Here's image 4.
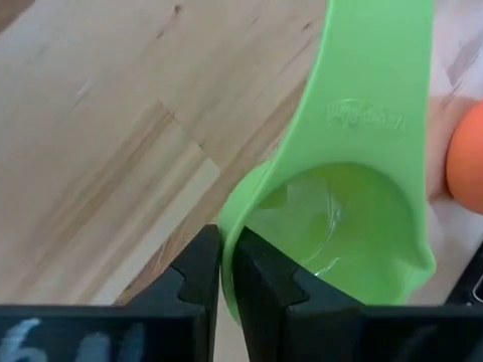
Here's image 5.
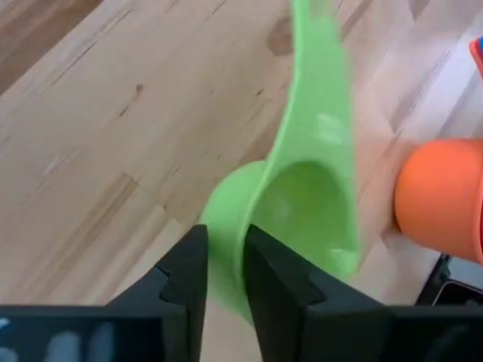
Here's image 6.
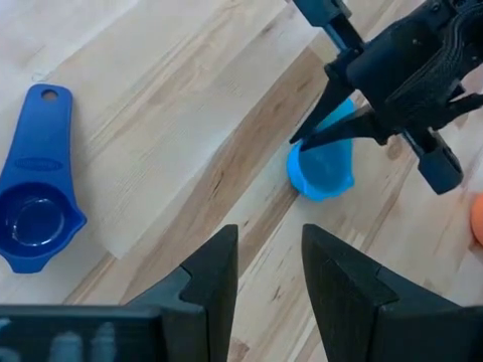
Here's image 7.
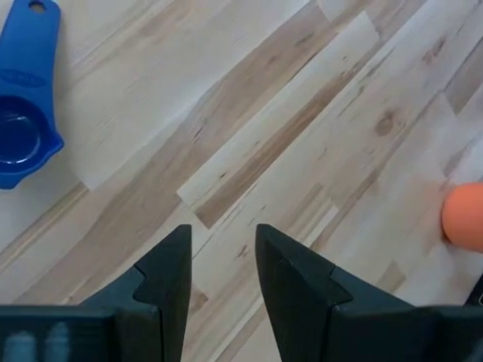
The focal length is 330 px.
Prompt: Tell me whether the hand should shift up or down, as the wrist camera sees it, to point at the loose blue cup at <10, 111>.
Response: That's a move up.

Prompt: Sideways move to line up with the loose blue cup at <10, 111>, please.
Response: 13.4 cm left or so.

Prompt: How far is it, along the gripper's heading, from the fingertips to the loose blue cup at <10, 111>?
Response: 12.0 cm forward.

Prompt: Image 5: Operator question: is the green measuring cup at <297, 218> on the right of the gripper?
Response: Yes.

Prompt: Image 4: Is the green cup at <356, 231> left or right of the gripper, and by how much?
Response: Something like 4.4 cm right.

